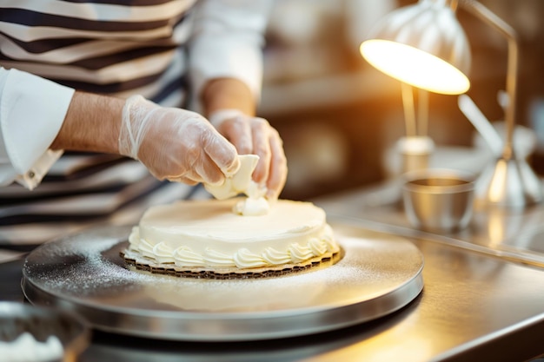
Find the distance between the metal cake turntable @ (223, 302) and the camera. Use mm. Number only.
876
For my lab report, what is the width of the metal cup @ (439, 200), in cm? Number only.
7.5
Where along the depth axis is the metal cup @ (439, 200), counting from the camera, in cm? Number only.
118.2
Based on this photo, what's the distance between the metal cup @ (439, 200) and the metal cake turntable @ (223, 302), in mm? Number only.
380
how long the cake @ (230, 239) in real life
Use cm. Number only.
17.7
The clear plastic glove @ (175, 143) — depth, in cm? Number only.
98.6
